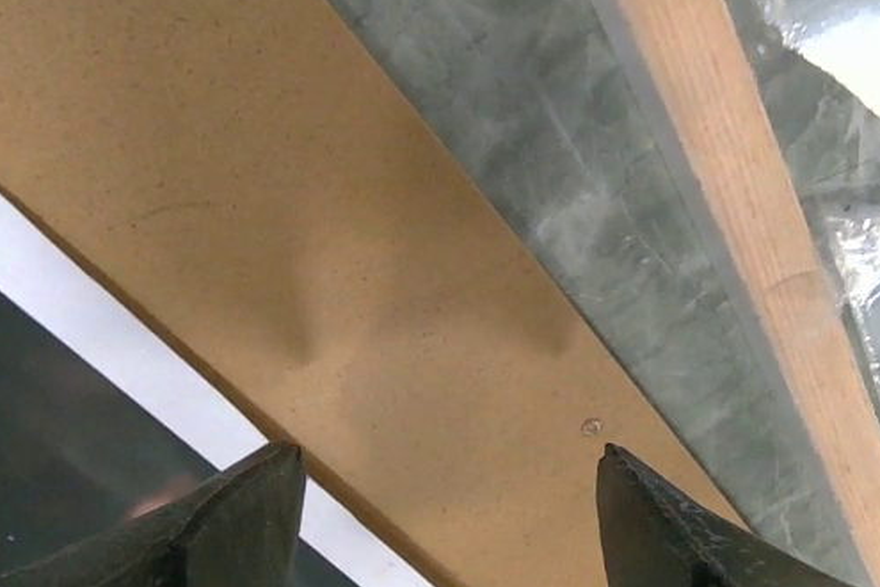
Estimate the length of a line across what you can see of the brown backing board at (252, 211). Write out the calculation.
Physical span ~ 6.9 cm
Edge pixels: (152, 323), (379, 70)
Span in the image = sqrt((379 - 152)**2 + (323 - 70)**2) = 340 px
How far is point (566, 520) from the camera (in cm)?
20.2
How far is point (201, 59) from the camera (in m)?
0.13
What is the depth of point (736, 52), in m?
0.15
